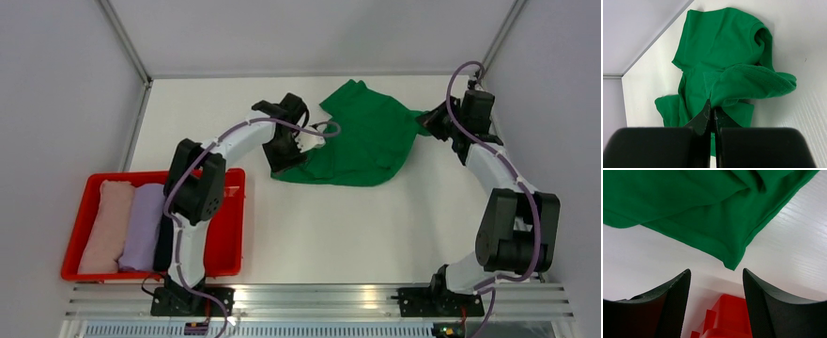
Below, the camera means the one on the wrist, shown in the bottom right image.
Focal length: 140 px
Prompt: Please find the distance between the cloth at (708,212) and the gripper's fingertips.
1: 1 cm 2: 6 cm 3: 3 cm 4: 13 cm
Response: 2

